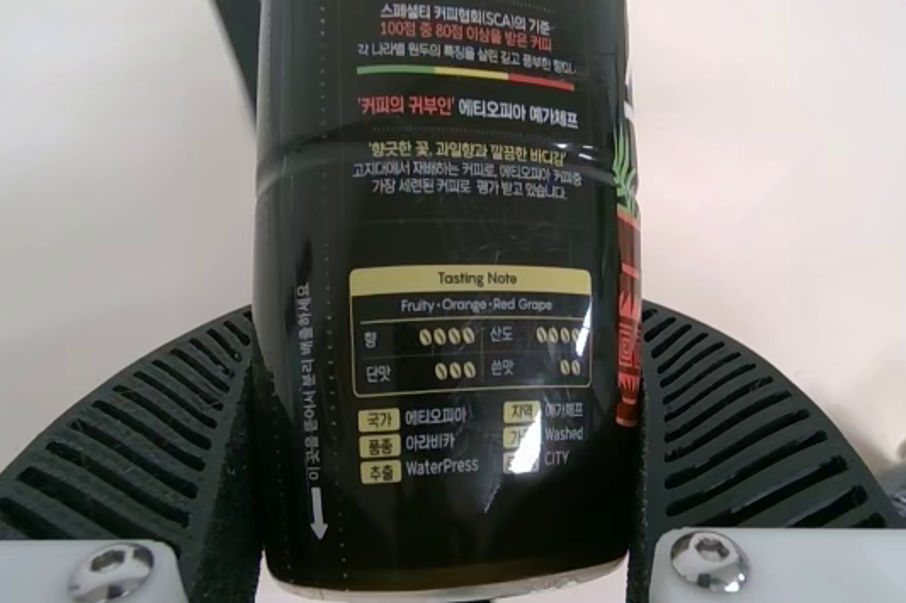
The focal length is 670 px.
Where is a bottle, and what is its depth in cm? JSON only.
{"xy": [446, 298], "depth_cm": 8.5}
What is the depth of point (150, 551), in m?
0.065
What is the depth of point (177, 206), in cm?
23.6
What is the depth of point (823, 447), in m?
0.083
